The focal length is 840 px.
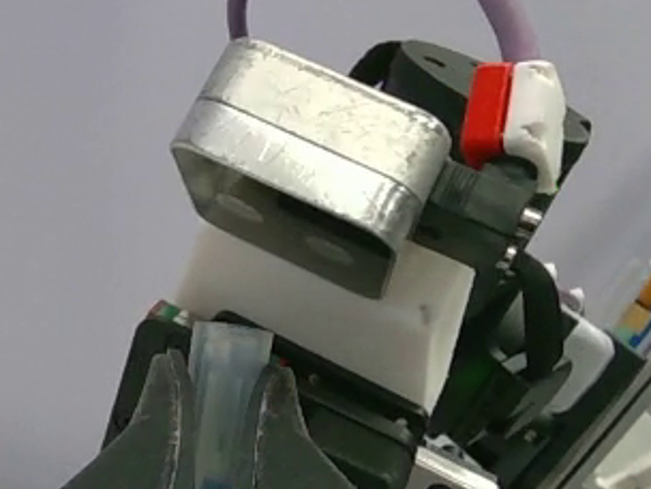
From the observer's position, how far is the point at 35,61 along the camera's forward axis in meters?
0.688

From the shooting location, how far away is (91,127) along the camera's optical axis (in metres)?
0.706

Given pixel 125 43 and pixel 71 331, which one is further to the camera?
pixel 71 331

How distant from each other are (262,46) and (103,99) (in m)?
0.598

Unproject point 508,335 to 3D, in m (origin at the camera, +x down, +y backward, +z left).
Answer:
(0.030, -0.278, -0.060)

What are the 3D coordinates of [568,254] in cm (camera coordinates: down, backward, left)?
(1.0, -81.7, -23.0)

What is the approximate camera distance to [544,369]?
28.6cm

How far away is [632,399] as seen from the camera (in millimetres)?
773

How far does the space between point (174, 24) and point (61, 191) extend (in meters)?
0.172

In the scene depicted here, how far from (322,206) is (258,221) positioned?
0.022m

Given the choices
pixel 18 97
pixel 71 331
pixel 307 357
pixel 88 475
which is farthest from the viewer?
pixel 71 331

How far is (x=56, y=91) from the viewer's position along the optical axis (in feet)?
2.281

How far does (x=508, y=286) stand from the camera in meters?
0.265

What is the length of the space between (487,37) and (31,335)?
48.1 cm

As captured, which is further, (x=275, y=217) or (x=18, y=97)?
(x=18, y=97)

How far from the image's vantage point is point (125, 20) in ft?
2.266

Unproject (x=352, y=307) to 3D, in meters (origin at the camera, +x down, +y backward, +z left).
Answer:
(0.012, -0.162, -0.005)

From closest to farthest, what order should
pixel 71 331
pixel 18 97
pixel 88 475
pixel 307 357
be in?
pixel 88 475 < pixel 307 357 < pixel 18 97 < pixel 71 331

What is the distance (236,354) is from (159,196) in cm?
60.6

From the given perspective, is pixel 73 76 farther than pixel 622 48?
No

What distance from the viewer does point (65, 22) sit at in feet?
2.246

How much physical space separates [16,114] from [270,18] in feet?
0.753

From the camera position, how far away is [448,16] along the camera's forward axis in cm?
73.2
